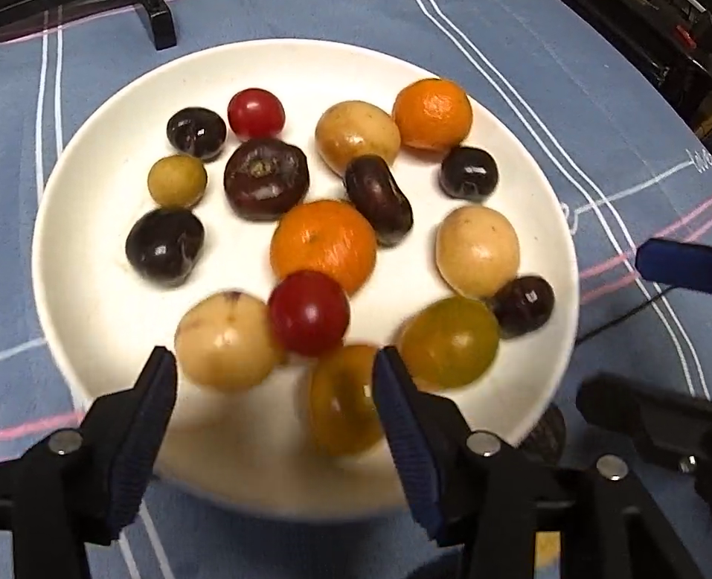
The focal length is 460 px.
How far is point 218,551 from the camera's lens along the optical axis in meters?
0.156

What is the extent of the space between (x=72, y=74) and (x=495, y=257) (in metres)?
0.297

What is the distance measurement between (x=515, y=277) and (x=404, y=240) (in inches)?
2.36

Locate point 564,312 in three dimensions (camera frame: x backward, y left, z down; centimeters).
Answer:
(-20.0, -9.9, 1.3)

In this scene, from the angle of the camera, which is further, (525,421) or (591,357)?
(591,357)

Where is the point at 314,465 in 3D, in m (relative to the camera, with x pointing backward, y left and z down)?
(-0.163, 0.014, 0.067)

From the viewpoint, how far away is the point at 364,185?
19.5cm

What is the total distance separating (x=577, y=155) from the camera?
28.8 centimetres

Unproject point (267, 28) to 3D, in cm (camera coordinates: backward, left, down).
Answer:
(-29.4, 6.0, -19.2)

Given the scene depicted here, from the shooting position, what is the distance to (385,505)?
14.4 centimetres

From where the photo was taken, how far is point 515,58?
0.326 m

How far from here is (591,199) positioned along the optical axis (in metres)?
0.272

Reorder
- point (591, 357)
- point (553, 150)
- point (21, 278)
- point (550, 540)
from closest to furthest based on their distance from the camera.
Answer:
point (550, 540)
point (21, 278)
point (591, 357)
point (553, 150)

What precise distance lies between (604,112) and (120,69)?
0.378m

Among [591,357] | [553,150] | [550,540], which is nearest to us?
[550,540]

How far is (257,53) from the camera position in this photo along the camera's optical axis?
24.2 centimetres

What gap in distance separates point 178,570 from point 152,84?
0.240 metres

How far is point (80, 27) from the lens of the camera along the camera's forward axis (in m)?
0.276

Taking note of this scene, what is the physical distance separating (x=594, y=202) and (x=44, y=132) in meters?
0.357

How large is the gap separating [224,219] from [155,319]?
0.201 feet

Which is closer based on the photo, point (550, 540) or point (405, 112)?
point (550, 540)

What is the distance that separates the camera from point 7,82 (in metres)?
0.232

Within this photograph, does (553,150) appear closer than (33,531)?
No
